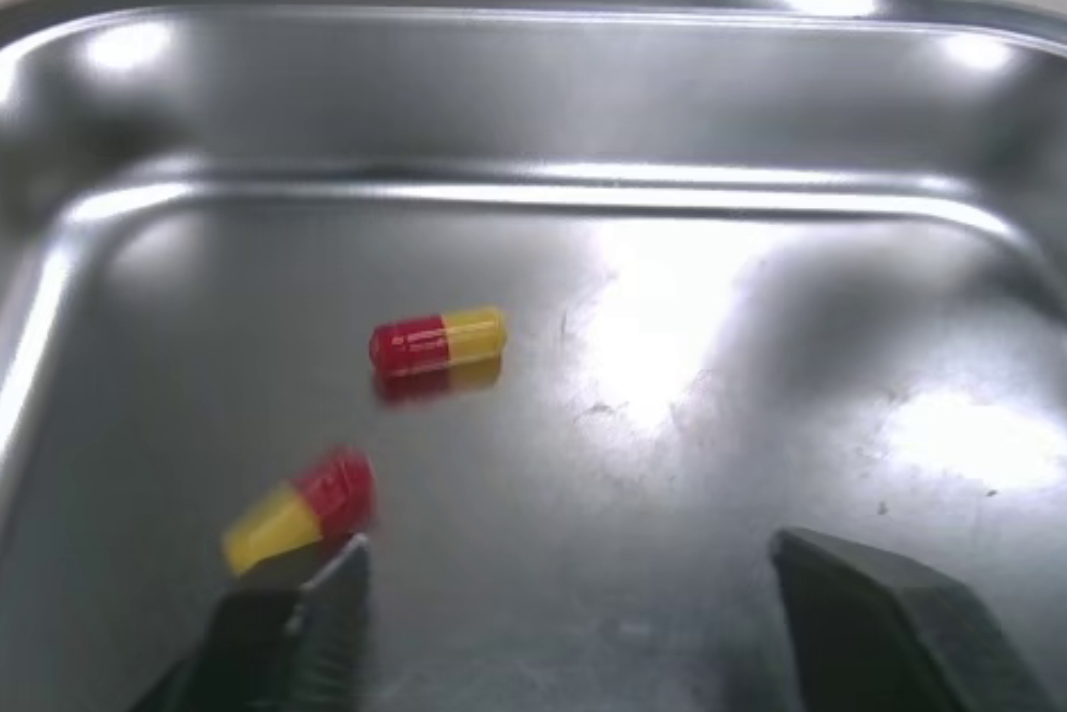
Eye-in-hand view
- Longest visible extent of the capsule at (427, 343)? Measure in inches.
- Approximately 0.8 inches.
